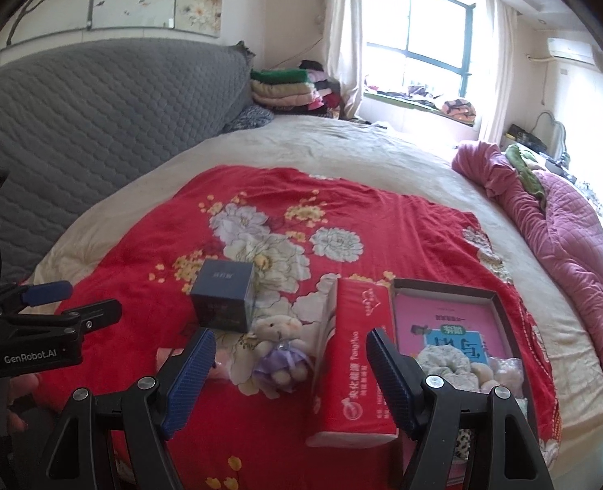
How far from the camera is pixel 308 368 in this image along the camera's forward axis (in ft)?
0.829

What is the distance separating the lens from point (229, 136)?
109.6cm

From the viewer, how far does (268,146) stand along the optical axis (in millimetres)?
976

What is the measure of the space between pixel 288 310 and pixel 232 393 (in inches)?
5.65

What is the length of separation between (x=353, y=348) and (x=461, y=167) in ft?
3.746

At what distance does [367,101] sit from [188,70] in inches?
84.31

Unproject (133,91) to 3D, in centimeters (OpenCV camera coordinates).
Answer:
(-59.0, -57.2, 62.7)

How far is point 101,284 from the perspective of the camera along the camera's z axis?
0.337 meters

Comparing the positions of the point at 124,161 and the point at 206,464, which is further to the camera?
the point at 124,161

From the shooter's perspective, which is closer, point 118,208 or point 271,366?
point 271,366

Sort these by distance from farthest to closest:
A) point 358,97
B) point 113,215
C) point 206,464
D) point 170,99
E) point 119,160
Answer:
point 358,97 > point 170,99 > point 119,160 > point 113,215 > point 206,464

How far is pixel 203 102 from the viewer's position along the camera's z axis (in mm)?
1068

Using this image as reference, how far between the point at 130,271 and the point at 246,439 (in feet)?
1.141

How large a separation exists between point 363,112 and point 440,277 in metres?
2.643

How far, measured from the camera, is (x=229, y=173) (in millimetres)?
677

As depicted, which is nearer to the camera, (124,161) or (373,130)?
(124,161)

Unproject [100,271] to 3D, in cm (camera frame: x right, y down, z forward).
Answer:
(-38.8, 4.2, 37.1)

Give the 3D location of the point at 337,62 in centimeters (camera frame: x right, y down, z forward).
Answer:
(38.3, -190.2, 209.1)

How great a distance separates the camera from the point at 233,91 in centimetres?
134.2

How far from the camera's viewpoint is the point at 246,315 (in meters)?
0.309

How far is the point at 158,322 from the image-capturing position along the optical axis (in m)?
0.309

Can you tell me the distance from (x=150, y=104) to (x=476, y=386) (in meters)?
1.159

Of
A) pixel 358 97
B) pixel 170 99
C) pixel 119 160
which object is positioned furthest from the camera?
pixel 358 97
